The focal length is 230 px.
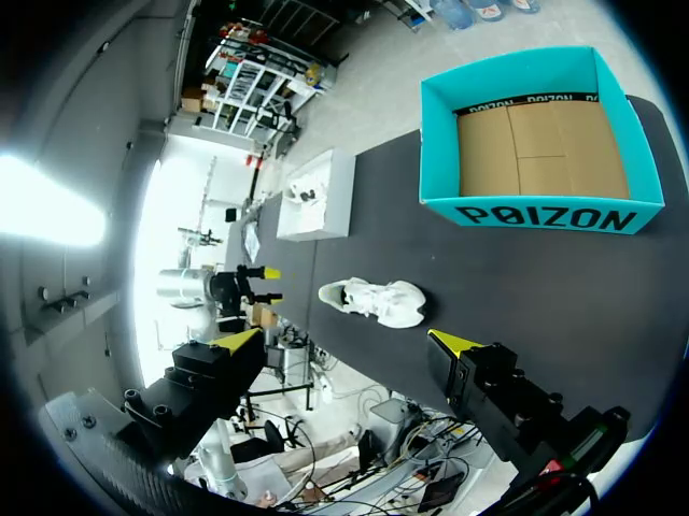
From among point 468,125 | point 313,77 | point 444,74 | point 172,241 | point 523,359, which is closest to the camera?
point 523,359

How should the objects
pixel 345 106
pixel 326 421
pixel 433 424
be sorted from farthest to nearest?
1. pixel 345 106
2. pixel 326 421
3. pixel 433 424

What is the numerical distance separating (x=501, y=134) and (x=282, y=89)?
4.647 meters

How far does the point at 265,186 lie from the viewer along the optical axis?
4.470 meters

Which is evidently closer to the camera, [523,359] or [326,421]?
[523,359]

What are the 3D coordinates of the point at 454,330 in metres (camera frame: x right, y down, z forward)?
(0.225, 0.160, 0.416)

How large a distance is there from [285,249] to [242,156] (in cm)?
481.1

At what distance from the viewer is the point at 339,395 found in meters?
1.822

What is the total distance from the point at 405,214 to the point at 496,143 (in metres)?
0.292

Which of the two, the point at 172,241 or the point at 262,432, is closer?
the point at 262,432

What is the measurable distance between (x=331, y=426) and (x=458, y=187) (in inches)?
95.72

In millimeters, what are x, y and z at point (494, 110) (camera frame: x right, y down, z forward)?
(335, -325, 358)

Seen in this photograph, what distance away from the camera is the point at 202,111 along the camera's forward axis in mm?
3808

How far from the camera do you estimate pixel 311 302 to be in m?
0.865

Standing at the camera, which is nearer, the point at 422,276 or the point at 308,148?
the point at 422,276

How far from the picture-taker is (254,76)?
2519 millimetres

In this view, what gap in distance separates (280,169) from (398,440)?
13.652 feet

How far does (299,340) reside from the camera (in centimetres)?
225.2

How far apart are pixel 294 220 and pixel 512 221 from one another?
884 millimetres

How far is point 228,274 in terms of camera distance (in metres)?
0.536

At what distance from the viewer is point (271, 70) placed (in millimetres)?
2359

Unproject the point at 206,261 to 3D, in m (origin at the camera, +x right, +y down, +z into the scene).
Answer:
(-2.923, 0.173, 4.113)

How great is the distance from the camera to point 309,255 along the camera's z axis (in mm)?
922
